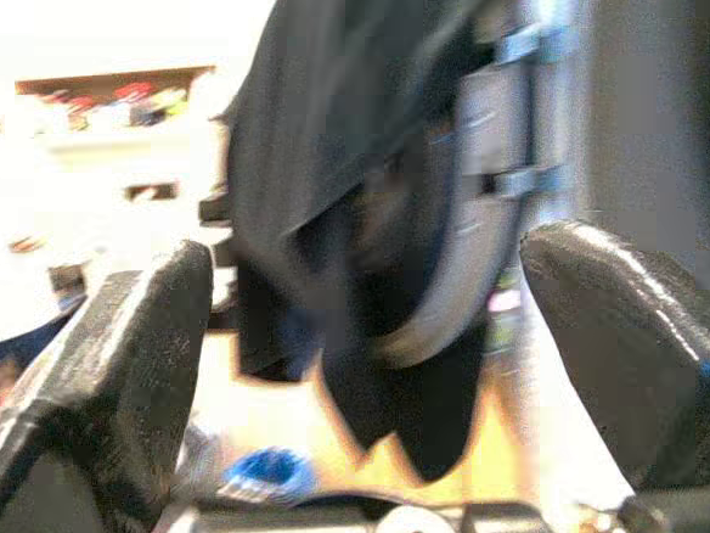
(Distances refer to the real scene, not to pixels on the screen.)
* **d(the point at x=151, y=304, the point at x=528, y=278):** 7.6cm.
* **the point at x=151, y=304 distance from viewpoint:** 6.8cm.
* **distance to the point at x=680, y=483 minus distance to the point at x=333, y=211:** -28.8cm.
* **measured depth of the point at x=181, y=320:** 7.8cm.
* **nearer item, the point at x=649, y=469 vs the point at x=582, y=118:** The point at x=649, y=469.
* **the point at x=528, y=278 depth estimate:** 10.5cm.
